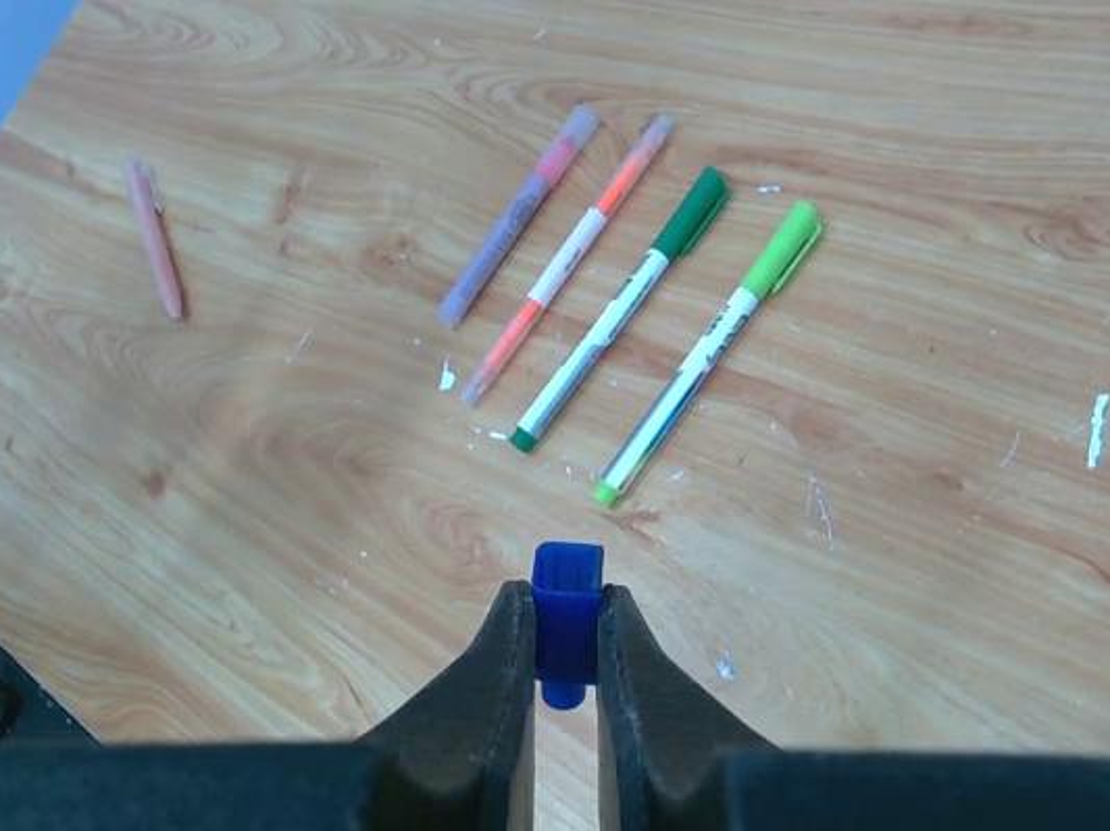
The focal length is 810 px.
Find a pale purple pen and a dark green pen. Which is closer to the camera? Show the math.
Pale purple pen: at (575, 130), depth: about 37.2 cm
Dark green pen: at (711, 192), depth: about 33.2 cm
Compare the depths: 33.2 < 37.2
Closer to the camera: dark green pen
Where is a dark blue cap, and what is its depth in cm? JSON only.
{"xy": [567, 571], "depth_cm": 13.8}
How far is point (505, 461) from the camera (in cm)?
34.1
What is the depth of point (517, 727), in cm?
9.1
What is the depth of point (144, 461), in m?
0.42
